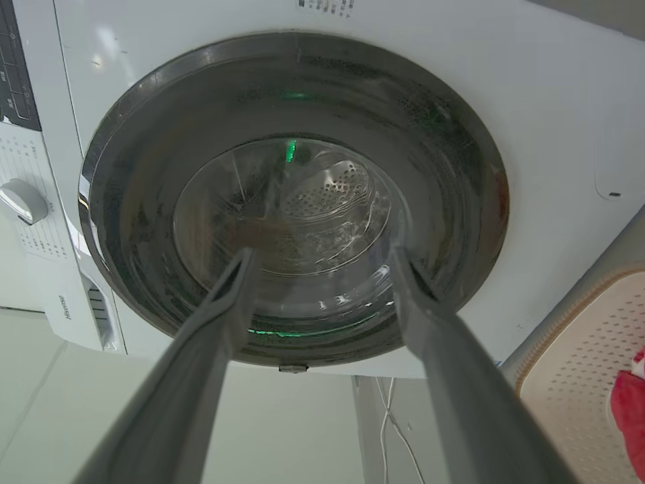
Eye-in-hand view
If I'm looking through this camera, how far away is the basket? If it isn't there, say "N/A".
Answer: 42.4 centimetres
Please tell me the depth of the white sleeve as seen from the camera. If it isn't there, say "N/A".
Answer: N/A
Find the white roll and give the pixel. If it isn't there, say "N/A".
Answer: N/A
